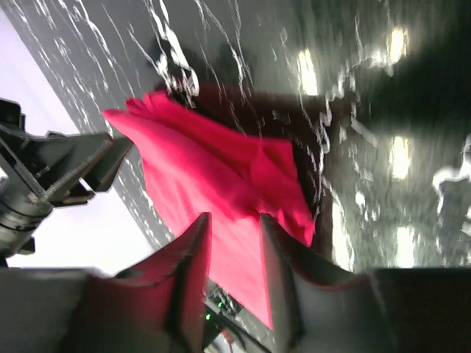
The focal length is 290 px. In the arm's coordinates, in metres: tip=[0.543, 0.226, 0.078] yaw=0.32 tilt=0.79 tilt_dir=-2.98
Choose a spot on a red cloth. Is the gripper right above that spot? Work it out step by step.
Red cloth: pixel (213, 176)
Going straight down, the gripper lands at: (307, 159)
Error right in the image ≈ -0.049 m
Error up in the image ≈ -0.022 m
Image right, in the arm's axes = (cos(yaw), sin(yaw)) = (cos(0.32), sin(0.32)) = (0.949, 0.315)
Image up, in the arm's axes = (-sin(yaw), cos(yaw)) = (-0.315, 0.949)
Move = error right * image right + error up * image up = -0.049 * (0.949, 0.315) + (-0.022) * (-0.315, 0.949) = (-0.040, -0.036) m
Goal = tip + move = (0.543, 0.226) + (-0.040, -0.036) = (0.503, 0.190) m
Distance to move = sqrt((-0.040)^2 + (-0.036)^2) = 0.054 m
Lined up (within 0.02 m)? 0.054 >= 0.02, so no
